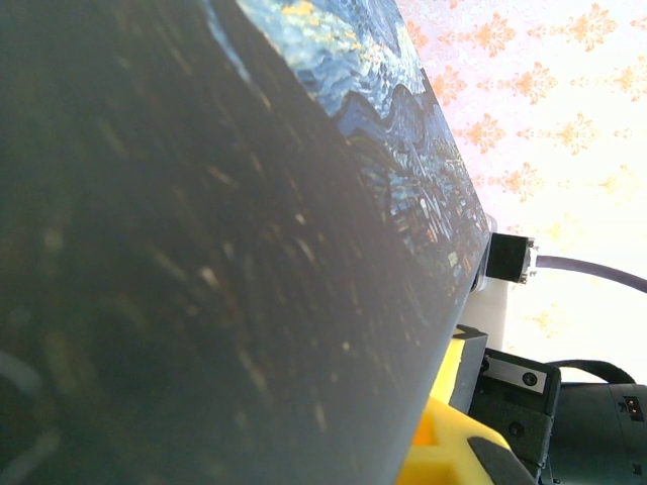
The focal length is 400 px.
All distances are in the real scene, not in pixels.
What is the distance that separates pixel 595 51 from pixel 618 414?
0.542 m

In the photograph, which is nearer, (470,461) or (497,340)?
(470,461)

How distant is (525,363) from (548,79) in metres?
0.539

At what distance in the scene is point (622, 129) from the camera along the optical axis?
1.798 ft

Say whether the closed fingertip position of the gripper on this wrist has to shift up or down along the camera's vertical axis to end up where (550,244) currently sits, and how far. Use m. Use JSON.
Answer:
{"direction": "up", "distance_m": 0.034}

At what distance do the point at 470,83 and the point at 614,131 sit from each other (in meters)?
0.209

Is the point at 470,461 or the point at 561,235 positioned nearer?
the point at 470,461

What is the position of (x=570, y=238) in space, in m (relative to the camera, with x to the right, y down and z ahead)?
(0.379, -0.007, 0.592)

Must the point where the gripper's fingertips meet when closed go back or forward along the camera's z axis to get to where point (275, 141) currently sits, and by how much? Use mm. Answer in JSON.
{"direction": "back", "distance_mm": 35}

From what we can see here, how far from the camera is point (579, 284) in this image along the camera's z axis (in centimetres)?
59.8

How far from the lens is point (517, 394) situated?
0.572 ft

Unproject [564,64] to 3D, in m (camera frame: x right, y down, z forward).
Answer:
(0.348, -0.254, 0.557)

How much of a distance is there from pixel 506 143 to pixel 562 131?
7.5cm

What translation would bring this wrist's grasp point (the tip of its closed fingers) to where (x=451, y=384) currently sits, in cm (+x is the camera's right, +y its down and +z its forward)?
(4.2, 1.1, 3.5)

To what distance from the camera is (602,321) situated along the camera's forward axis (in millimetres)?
596

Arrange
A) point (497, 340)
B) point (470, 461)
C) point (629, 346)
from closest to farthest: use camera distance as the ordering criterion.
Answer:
point (470, 461)
point (497, 340)
point (629, 346)

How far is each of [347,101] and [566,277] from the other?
65.0 centimetres

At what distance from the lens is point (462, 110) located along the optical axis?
61.2cm

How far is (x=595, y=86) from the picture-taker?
55.0 cm

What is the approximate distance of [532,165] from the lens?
1.945ft

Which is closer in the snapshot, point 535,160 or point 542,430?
point 542,430

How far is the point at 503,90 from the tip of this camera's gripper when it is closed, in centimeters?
62.5

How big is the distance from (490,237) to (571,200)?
0.492m

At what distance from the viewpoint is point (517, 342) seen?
2.107 feet

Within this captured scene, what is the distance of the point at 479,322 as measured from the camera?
0.193 m

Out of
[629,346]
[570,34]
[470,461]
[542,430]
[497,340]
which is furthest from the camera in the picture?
[629,346]

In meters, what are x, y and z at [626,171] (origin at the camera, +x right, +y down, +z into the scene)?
(0.434, -0.102, 0.555)
